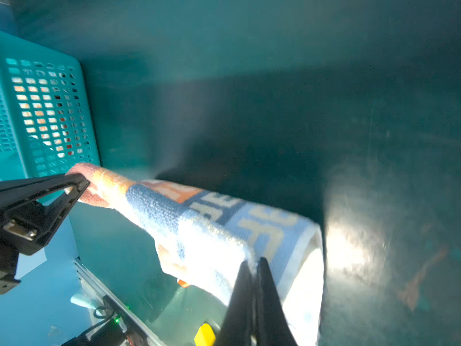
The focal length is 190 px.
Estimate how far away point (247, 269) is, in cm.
8.4
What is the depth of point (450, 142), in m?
0.116
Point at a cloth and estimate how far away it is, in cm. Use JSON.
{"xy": [210, 229], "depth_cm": 10.9}
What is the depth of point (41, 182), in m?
0.200
